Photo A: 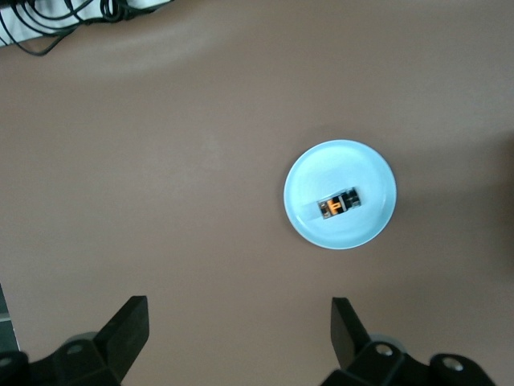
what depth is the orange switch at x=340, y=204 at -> 20.0 in
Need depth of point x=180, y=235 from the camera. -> 23.0 in
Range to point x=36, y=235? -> 24.3 in
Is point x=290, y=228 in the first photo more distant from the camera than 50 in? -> no
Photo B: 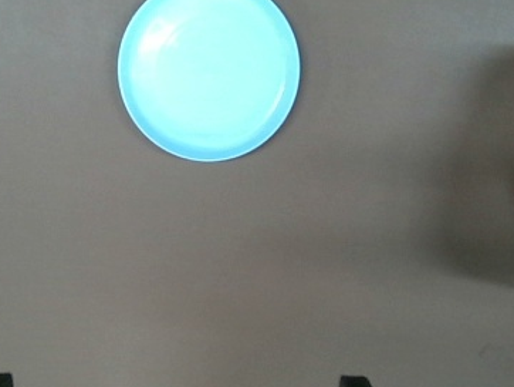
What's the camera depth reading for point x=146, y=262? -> 24.2 in
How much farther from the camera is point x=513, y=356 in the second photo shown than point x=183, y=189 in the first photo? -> 3.4 in
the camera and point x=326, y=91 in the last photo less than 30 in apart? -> yes
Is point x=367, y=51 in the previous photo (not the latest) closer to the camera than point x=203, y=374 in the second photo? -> yes
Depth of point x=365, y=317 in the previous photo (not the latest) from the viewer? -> 22.0 in
